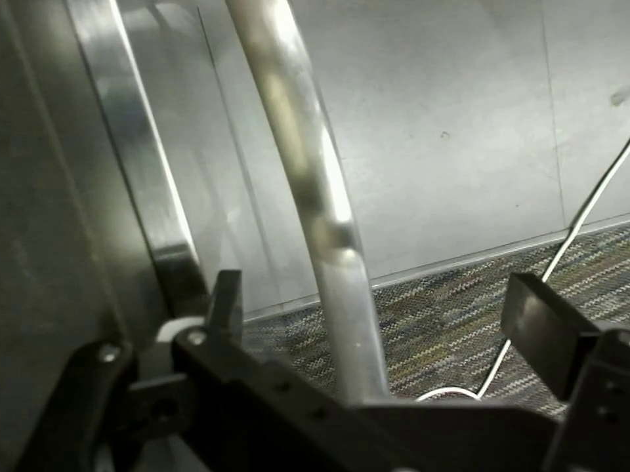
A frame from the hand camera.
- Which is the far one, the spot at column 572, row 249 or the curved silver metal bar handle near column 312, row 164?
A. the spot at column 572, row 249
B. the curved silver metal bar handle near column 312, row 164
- A.
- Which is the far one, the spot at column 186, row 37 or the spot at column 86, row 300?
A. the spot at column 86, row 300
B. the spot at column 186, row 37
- B.
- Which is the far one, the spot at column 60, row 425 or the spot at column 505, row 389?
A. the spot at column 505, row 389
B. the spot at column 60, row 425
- A.
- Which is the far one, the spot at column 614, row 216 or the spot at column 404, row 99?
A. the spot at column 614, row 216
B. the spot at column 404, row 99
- A.
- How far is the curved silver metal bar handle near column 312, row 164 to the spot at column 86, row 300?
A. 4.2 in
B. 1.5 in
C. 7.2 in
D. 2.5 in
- A.
